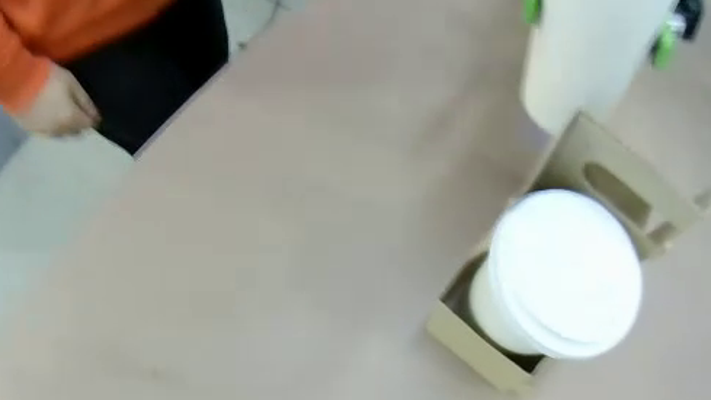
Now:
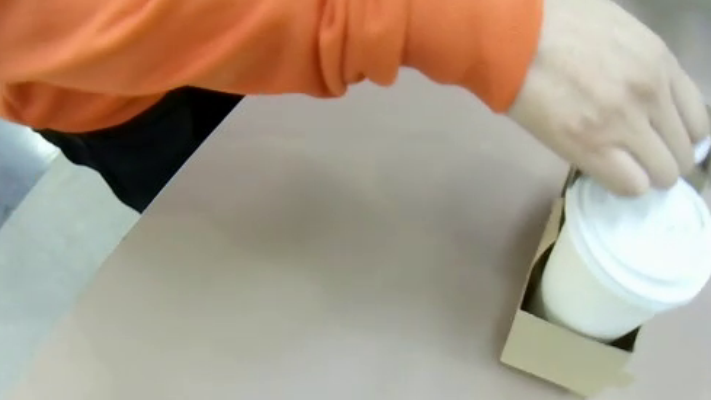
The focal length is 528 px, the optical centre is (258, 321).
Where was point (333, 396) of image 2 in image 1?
[277, 361]
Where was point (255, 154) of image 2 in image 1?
[231, 122]
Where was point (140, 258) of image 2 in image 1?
[115, 215]
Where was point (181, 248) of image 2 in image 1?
[152, 208]
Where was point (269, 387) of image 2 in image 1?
[219, 347]
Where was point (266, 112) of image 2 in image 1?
[247, 80]
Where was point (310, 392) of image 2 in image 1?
[256, 355]
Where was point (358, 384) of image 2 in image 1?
[301, 352]
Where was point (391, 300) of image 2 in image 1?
[343, 275]
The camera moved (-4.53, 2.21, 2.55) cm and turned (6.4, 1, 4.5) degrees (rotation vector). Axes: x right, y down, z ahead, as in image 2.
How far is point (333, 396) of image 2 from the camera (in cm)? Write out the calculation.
Same point in image 1: (277, 361)
Lens distortion: small
Corrected for the turn = (277, 361) rotated by (-6.4, -1, -4.5) degrees = (273, 420)
Parallax in x = 273 − 333 = -60 px
Pixels from centre = 273 − 258 = 15 px
Depth = (focal length × move right − pixels from centre × move ahead) / parallax = (528 × (-4.53) − 15 × 2.55) / (-60) = (-2391.84 − 38.25) / (-60) = -2430.09 / (-60) = 40.5 cm
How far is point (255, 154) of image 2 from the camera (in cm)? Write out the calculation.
Same point in image 1: (231, 122)
Lens distortion: too large to triangulate
Depth ≈ 48.8 cm
